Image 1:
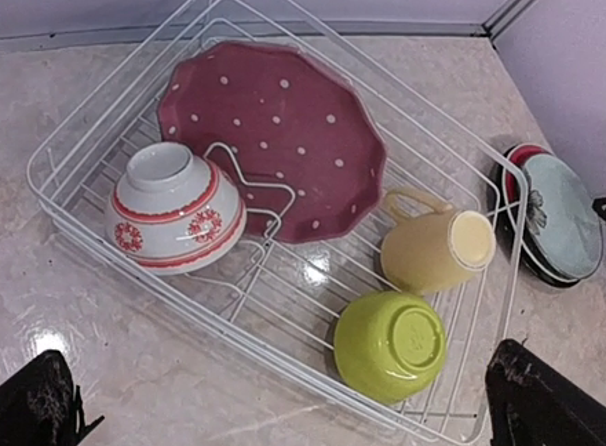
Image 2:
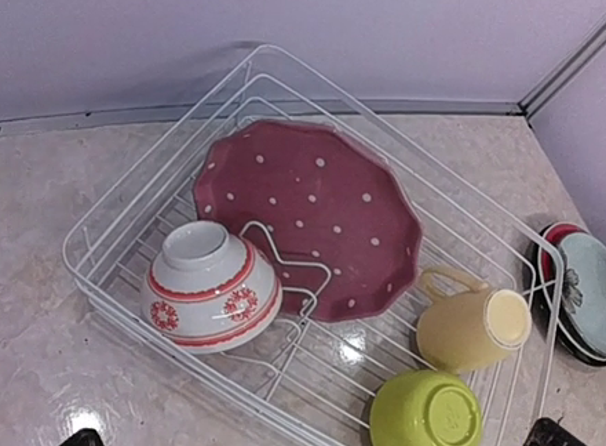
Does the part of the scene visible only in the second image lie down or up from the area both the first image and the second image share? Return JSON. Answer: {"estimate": "up"}
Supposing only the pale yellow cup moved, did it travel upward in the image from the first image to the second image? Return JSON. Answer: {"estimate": "no"}
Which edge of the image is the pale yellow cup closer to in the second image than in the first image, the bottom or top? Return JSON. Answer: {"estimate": "bottom"}
